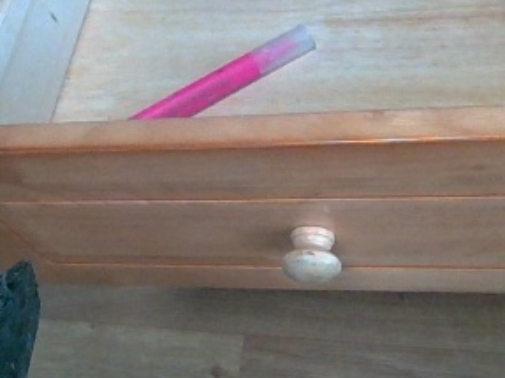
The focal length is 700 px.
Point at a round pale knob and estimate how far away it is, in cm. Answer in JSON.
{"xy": [310, 264], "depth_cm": 28.3}
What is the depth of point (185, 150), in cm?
25.4
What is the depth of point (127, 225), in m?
0.32
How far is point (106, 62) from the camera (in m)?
0.43
